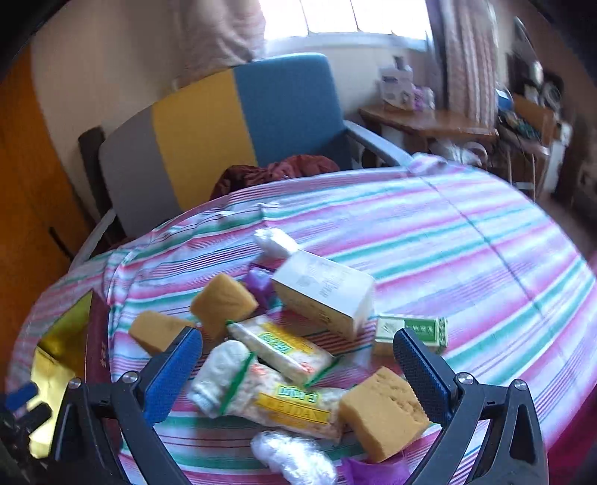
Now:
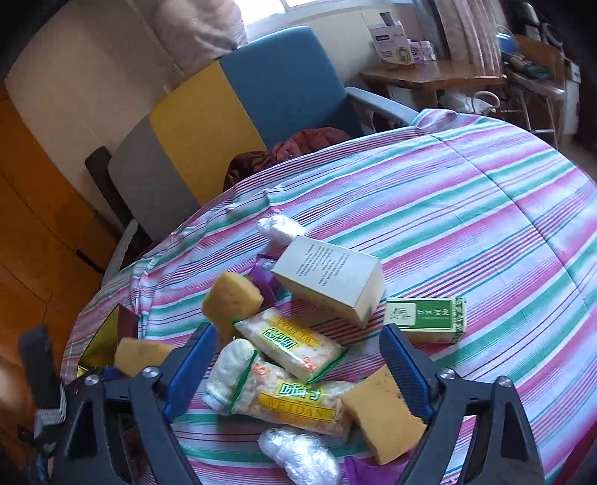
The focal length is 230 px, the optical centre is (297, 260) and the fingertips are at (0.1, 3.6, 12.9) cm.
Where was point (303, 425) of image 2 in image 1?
[299, 427]
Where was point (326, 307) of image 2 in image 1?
[319, 319]
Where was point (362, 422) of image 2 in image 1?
[364, 421]
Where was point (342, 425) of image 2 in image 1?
[335, 428]
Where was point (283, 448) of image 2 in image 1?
[279, 450]
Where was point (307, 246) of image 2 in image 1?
[307, 260]
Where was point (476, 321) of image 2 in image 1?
[454, 340]
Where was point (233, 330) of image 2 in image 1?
[224, 332]
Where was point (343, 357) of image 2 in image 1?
[334, 366]
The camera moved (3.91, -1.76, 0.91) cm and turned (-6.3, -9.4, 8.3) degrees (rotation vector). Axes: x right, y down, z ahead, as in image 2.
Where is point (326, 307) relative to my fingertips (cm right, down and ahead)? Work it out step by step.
Same point in image 1: (319, 319)
Lens distortion: small
Corrected for the turn = (319, 319) rotated by (6.3, 9.4, -8.3) degrees = (364, 288)
Parallax in x = 364 - 326 = 38 px
Pixels from centre = 364 - 297 = 67 px
Depth = (focal length · move right - pixels from centre · move ahead) / parallax = (230 · 3.91 - 67 · 0.91) / 38 = (899.3 - 60.97) / 38 = 838.33 / 38 = 22.1 cm
Right of the camera = (x - centre x) · depth / focal length = (326 - 297) · 22.1 / 230 = 2.8 cm
Down from the camera = (y - centre y) · depth / focal length = (307 - 260) · 22.1 / 230 = 4.5 cm
From the fingertips = (right, down, depth) - fingertips = (2.8, 4.5, 22.1) - (0.1, 3.6, 12.9) = (2.7, 0.9, 9.2) cm
Is that point where the fingertips would close? no
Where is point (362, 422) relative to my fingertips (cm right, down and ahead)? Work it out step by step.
Same point in image 1: (364, 421)
Lens distortion: too large to triangulate
Depth ≈ 11.9 cm
Right of the camera ≈ 4.3 cm
Down from the camera ≈ 10.6 cm
From the fingertips = (right, down, depth) - fingertips = (4.3, 10.6, 11.9) - (0.1, 3.6, 12.9) = (4.2, 7.0, -1.0) cm
Is that point where the fingertips would close? no
